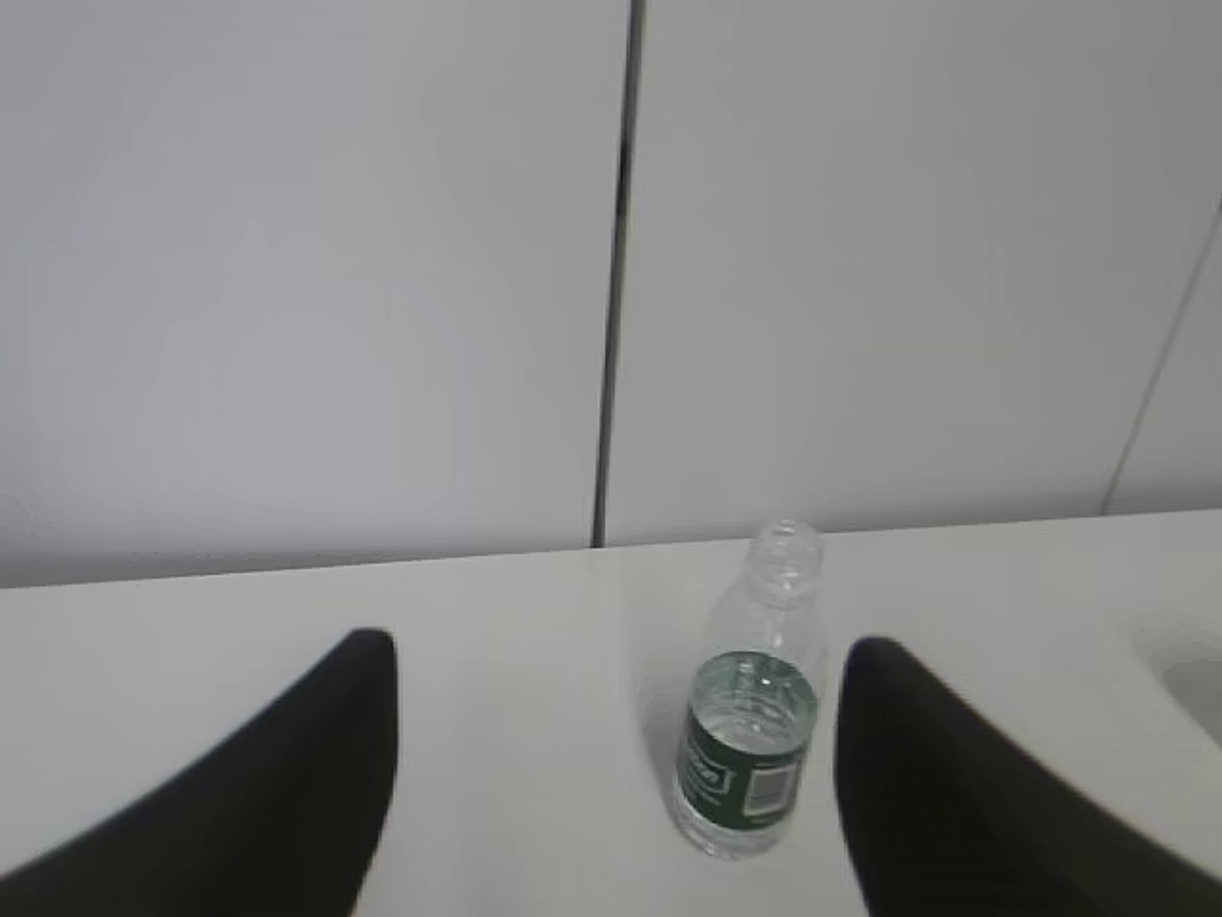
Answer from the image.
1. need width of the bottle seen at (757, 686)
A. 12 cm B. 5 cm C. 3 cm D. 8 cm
B
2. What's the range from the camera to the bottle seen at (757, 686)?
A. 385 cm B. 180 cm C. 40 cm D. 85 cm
C
